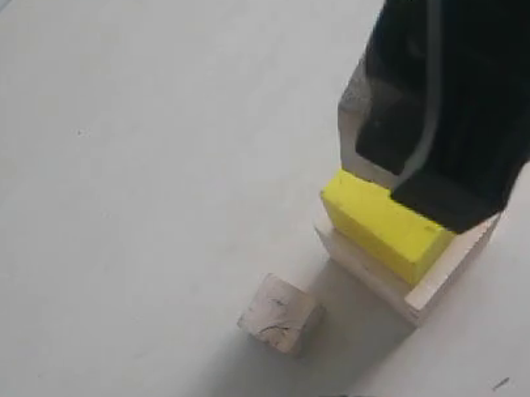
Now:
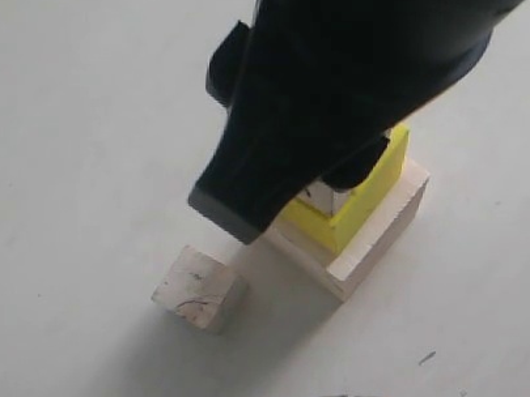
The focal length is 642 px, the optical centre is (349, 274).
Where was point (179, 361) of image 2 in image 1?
[262, 382]
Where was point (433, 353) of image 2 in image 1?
[507, 379]
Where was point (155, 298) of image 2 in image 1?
[240, 323]
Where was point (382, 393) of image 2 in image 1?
out of view
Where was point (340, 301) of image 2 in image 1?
[414, 326]
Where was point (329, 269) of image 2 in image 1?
[406, 298]
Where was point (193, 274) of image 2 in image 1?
[275, 301]
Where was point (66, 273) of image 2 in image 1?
[159, 298]
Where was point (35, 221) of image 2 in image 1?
[133, 250]
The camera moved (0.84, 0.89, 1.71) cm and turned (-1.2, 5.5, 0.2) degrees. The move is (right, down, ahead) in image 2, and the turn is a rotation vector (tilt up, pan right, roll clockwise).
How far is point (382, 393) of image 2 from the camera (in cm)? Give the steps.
Same point in image 1: out of view, so can't triangulate
Estimated depth: about 41.3 cm
